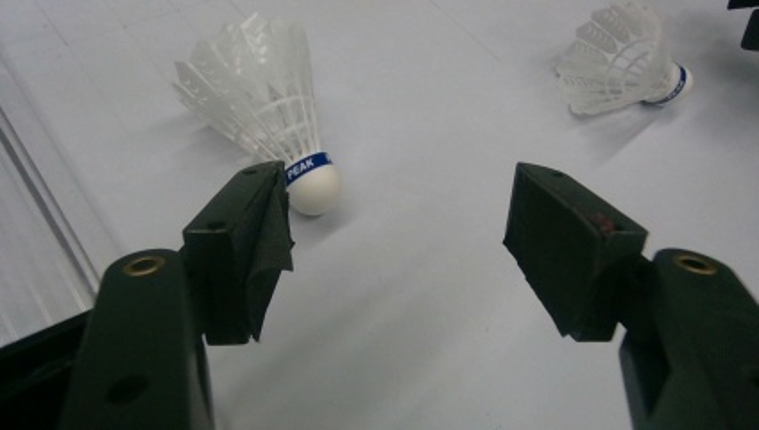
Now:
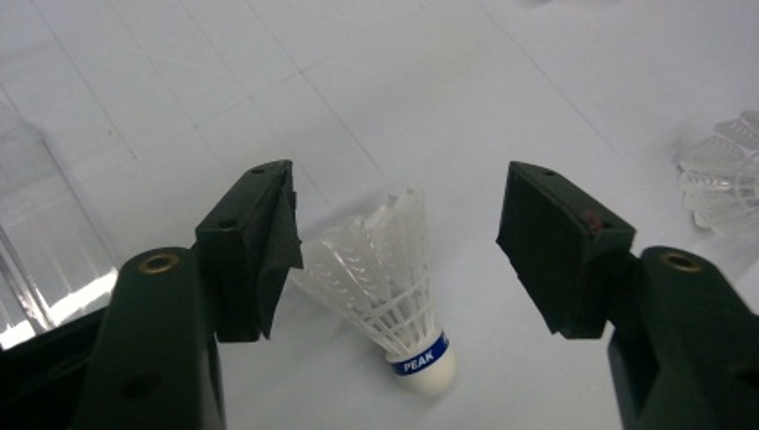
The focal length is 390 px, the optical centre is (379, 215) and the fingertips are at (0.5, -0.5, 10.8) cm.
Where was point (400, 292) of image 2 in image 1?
[279, 97]
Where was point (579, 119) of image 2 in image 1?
[467, 37]
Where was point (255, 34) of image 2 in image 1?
out of view
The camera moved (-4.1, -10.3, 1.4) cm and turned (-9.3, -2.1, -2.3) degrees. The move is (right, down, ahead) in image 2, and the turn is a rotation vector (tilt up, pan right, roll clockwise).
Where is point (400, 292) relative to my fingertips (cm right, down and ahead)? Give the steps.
Same point in image 1: (279, 97)
Lens distortion: small
With the camera's turn undone = (279, 97) rotated by (9.3, 2.1, 2.3) degrees = (294, 21)
Shift in y = 21 - 292 = -271 px
Pixels from centre = 21 - 215 = -194 px
Depth = (focal length * move down - pixels from centre * move ahead) / shift = (390 * (-10.3) - (-194) * 1.4) / (-271) = (-4017 - (-271.6)) / (-271) = -3745.4 / (-271) = 13.8 cm
Right of the camera = (x - centre x) * depth / focal length = (400 - 379) * 13.8 / 390 = 0.7 cm
Down from the camera = (y - centre y) * depth / focal length = (292 - 215) * 13.8 / 390 = 2.7 cm
Offset = (right, down, depth) - fingertips = (0.7, 2.7, 13.8) - (0.5, -0.5, 10.8) = (0.2, 3.2, 3.0) cm
Between the fingers? no
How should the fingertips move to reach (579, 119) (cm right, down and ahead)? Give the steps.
Same point in image 1: (467, 37)
Lens distortion: small
With the camera's turn undone = (467, 37) rotated by (9.3, 2.1, 2.3) degrees = (501, -44)
Shift in y = -44 - 119 = -163 px
Pixels from centre = -44 - 215 = -259 px
Depth = (focal length * move down - pixels from centre * move ahead) / shift = (390 * (-10.3) - (-259) * 1.4) / (-163) = (-4017 - (-362.6)) / (-163) = -3654.4 / (-163) = 22.4 cm
Right of the camera = (x - centre x) * depth / focal length = (579 - 379) * 22.4 / 390 = 11.5 cm
Down from the camera = (y - centre y) * depth / focal length = (119 - 215) * 22.4 / 390 = -5.5 cm
Offset = (right, down, depth) - fingertips = (11.5, -5.5, 22.4) - (0.5, -0.5, 10.8) = (11.0, -5.0, 11.6) cm
Between the fingers? no
